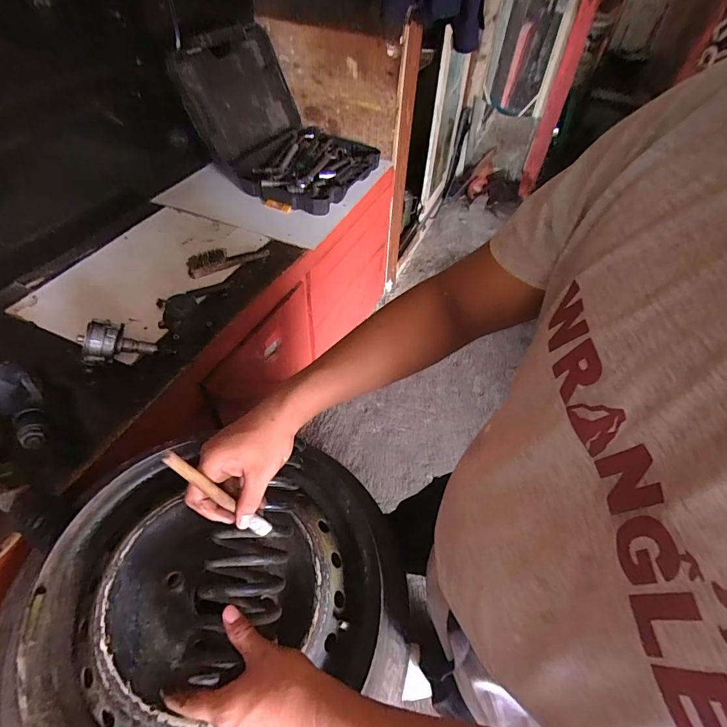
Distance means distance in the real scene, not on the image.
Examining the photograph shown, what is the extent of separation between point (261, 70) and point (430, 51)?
682mm

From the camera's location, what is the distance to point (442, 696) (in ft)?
3.101

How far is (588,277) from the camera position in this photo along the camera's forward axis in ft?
0.808

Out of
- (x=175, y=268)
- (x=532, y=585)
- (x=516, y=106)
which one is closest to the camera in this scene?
(x=532, y=585)

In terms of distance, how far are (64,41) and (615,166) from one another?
1.253 m

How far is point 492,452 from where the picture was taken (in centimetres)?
33.7

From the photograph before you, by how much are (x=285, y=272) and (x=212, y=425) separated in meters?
0.425

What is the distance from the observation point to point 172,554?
494 millimetres

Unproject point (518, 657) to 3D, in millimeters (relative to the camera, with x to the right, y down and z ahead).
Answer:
(111, 211, 290)

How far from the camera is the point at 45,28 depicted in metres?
0.892

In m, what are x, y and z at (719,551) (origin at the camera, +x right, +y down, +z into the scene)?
(0.145, 0.077, 0.165)

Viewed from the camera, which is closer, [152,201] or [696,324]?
[696,324]

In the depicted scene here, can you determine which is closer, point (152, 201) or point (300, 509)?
point (300, 509)

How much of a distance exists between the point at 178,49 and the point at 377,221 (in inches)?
30.86

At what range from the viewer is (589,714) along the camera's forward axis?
0.231 metres

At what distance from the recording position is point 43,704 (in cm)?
39.9

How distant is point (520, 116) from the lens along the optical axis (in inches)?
87.84

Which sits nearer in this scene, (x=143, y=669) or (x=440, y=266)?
(x=143, y=669)

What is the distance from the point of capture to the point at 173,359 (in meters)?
0.852

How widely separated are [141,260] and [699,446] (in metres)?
1.136

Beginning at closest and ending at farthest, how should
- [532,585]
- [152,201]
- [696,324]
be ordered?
[696,324] < [532,585] < [152,201]

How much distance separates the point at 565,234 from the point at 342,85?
139.5 cm

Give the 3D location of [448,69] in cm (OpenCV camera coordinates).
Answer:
(36.4, -126.0, 173.2)
